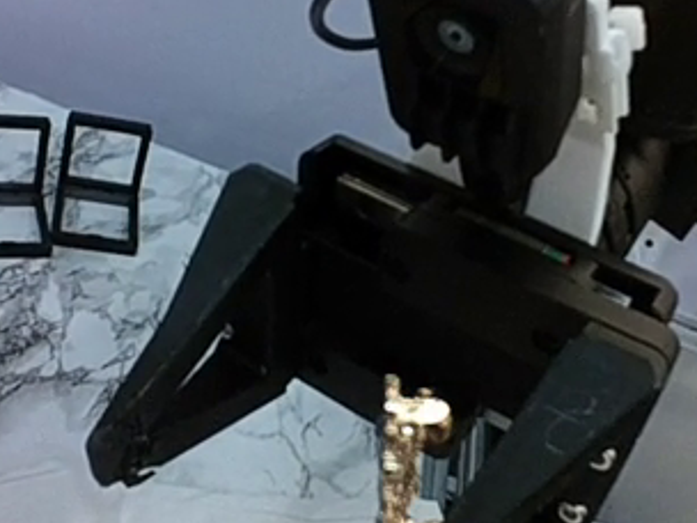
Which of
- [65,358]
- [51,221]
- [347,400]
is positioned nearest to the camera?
[347,400]

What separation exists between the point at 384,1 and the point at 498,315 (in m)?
0.075

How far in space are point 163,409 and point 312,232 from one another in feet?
0.192

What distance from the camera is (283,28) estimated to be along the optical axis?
719 millimetres

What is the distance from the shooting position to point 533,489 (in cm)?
13.8

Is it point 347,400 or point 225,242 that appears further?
point 347,400

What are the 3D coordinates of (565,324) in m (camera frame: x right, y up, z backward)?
(0.046, -0.014, -0.162)

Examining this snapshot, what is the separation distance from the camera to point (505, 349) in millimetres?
174

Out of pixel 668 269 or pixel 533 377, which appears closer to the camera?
pixel 533 377

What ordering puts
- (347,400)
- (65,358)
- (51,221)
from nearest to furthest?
(347,400) → (65,358) → (51,221)

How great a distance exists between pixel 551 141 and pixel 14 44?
0.775 meters

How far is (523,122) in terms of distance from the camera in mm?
141

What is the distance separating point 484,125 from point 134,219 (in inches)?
20.06

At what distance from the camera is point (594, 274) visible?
17.4 cm

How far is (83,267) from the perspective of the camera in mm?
569

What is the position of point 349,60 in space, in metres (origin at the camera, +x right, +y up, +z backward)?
(0.000, 0.190, -0.726)

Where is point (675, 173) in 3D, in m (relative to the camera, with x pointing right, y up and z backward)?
(0.119, 0.031, -0.267)

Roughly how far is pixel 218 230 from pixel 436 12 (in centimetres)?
7.6

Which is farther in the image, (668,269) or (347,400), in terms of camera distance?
(668,269)

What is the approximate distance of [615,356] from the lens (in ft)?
0.486

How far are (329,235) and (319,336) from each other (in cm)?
2.9

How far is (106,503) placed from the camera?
424 mm

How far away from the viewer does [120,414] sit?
15.5 centimetres
